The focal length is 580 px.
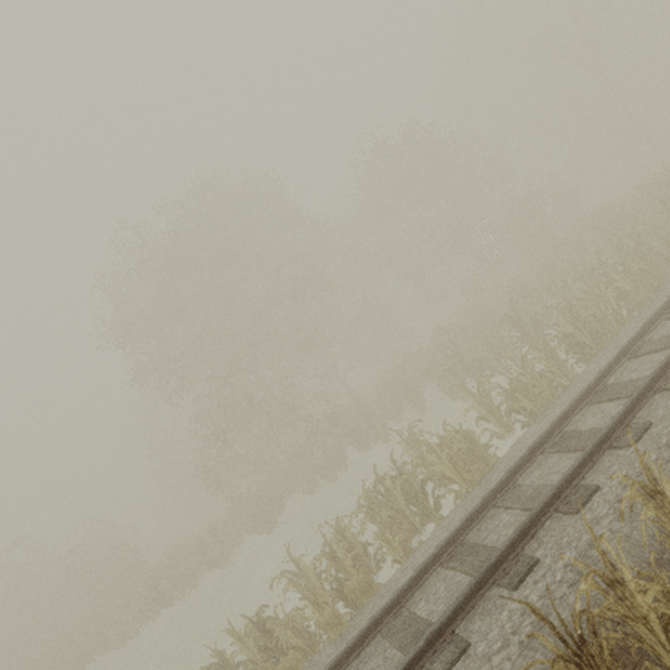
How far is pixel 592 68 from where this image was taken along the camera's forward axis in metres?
28.5

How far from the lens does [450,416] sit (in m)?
19.8

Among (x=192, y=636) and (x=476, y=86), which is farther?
(x=476, y=86)

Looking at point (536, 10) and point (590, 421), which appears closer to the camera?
point (590, 421)

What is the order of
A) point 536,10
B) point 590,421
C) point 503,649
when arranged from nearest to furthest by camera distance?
point 503,649
point 590,421
point 536,10

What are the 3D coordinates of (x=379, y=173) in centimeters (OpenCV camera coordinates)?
(249, -847, 3114)

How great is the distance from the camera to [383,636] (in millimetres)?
7504

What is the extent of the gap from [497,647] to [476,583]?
92 cm

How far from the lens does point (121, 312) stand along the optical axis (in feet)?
98.3

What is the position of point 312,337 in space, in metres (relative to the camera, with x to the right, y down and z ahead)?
(-1.05, 0.20, 30.30)

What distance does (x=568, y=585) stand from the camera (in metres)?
5.89

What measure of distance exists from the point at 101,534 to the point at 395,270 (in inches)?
1212

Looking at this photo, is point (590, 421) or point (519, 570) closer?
point (519, 570)

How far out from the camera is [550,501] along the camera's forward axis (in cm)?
713

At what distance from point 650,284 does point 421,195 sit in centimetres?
1879

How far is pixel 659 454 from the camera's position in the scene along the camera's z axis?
6.66 metres

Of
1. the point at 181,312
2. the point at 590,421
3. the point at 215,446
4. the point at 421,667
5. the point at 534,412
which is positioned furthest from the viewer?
the point at 215,446

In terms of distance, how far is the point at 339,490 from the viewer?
22200mm

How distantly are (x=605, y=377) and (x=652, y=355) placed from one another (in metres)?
0.83

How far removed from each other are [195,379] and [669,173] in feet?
70.2

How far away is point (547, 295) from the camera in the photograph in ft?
56.2
